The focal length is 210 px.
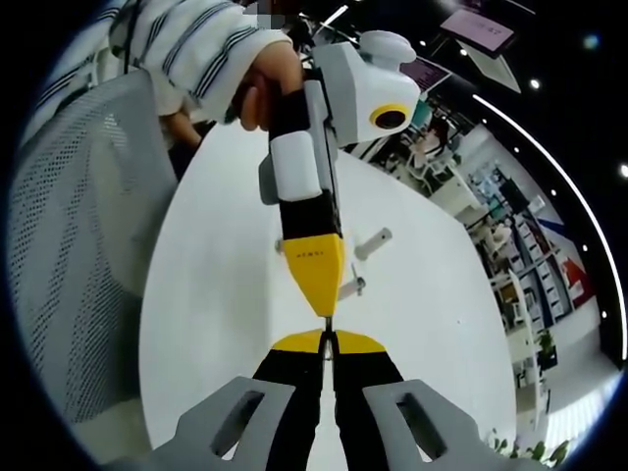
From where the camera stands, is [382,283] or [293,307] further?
[382,283]

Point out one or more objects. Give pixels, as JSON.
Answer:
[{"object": "cotter pin", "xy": [328, 326]}]

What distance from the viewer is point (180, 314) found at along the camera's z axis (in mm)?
152

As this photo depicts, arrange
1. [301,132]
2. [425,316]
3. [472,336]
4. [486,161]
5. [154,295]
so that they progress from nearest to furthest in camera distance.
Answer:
[301,132]
[154,295]
[425,316]
[472,336]
[486,161]

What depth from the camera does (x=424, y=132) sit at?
1.841m

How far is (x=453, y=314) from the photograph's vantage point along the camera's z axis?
16.23 inches

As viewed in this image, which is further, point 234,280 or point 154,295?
point 234,280

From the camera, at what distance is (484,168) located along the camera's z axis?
392.8 centimetres

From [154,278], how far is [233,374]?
0.120m

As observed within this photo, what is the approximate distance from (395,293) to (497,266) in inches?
183.24

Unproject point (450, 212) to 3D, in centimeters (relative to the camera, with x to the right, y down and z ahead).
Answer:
(216.7, -46.8, 307.2)

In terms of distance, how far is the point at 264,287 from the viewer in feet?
0.719

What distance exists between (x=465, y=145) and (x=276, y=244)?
19.709 ft

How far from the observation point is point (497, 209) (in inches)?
106.73

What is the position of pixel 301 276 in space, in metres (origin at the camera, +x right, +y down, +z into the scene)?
(-0.011, 0.018, 0.099)

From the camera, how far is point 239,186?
277 mm

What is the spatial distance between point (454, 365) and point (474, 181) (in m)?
5.233

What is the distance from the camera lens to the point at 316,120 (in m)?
0.090
